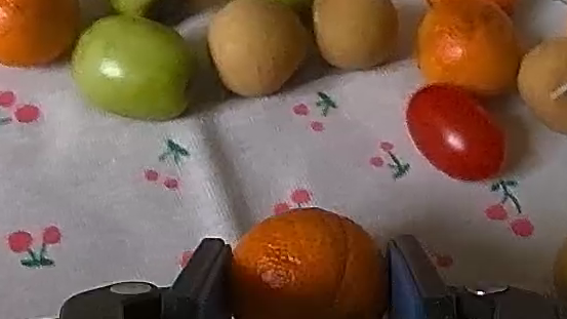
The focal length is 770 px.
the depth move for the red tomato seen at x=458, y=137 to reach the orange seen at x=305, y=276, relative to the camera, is closer
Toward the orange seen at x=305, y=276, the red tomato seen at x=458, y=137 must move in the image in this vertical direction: down.
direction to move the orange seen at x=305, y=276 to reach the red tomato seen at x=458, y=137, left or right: right
